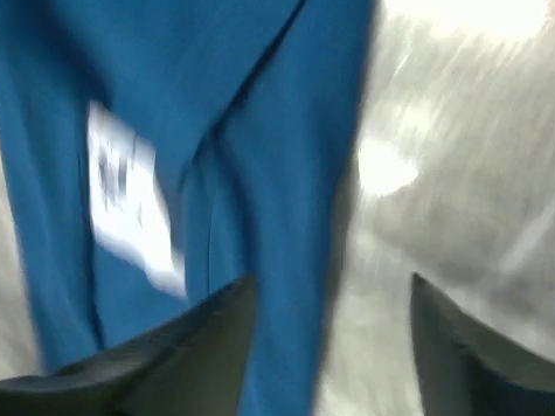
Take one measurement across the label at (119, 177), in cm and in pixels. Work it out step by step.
True span ≈ 9.5 cm
Endpoints: (100, 104), (146, 278)
Span in pixels = √((146 - 100)² + (278 - 104)²) = 180 px
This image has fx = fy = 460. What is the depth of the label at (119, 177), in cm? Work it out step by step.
Depth = focal length · true span / span in pixels = 460 · 9.5 / 180 = 24.3 cm
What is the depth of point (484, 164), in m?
0.134
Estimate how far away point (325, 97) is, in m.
0.151
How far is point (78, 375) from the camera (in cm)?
7.0
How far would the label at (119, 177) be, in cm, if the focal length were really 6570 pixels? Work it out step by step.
Depth = focal length · true span / span in pixels = 6570 · 9.5 / 180 = 346.8 cm
